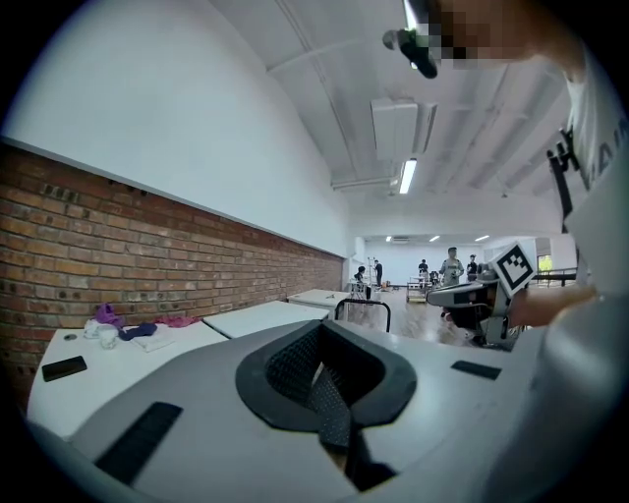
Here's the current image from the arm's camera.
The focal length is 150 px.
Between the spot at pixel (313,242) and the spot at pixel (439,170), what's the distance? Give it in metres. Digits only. 3.31
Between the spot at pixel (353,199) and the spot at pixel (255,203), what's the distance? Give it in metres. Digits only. 3.49
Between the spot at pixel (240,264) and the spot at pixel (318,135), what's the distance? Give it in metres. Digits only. 2.13
